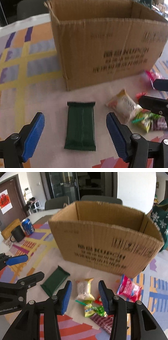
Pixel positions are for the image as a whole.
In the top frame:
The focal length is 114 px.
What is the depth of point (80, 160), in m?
0.160
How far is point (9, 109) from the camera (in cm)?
21.7
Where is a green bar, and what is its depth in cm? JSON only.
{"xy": [80, 126], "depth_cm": 18.6}
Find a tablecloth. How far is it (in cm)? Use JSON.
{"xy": [11, 74], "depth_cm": 27.7}
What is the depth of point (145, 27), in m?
0.134
